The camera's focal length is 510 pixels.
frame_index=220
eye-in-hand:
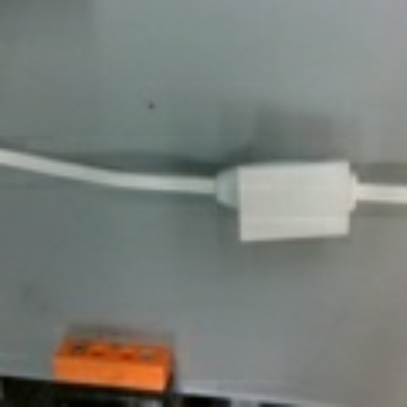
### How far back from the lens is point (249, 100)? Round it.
0.22 m

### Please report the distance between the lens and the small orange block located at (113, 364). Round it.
0.26 m

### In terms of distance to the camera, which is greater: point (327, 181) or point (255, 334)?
point (255, 334)

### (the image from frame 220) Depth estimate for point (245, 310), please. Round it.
0.25 m

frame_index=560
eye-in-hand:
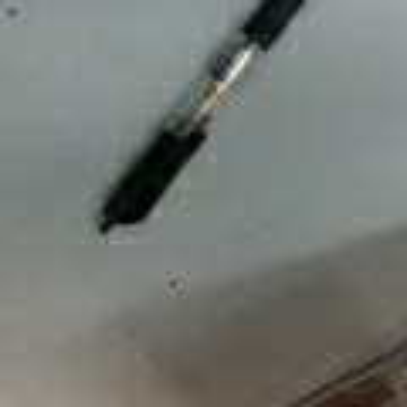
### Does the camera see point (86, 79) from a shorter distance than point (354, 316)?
yes

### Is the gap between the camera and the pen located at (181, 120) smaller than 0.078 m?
no

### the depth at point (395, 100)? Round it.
0.20 m

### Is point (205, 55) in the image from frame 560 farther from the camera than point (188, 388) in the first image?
no

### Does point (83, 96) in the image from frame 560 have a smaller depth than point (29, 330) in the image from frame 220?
yes

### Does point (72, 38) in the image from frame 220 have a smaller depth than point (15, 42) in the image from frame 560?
no

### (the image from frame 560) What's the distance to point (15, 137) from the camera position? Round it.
0.20 m

